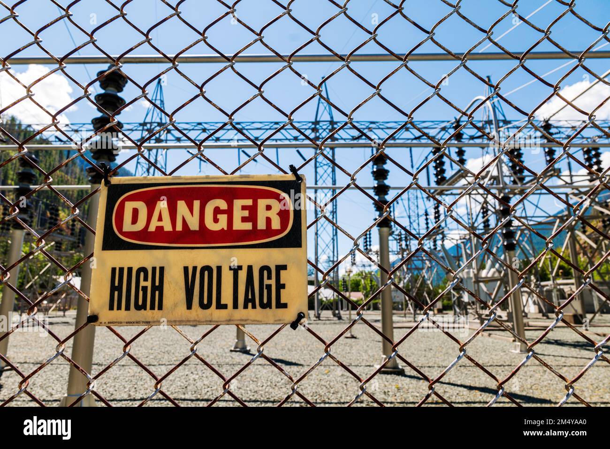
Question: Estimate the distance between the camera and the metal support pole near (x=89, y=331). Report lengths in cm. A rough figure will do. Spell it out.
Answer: three hundred sixty-two centimetres

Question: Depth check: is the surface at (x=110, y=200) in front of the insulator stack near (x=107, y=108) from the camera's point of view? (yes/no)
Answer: yes

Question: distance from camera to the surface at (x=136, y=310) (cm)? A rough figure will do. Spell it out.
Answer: two hundred forty-seven centimetres

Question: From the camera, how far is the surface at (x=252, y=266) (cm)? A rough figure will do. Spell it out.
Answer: two hundred forty-nine centimetres

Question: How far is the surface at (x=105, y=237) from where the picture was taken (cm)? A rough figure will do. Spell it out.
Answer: two hundred fifty-six centimetres

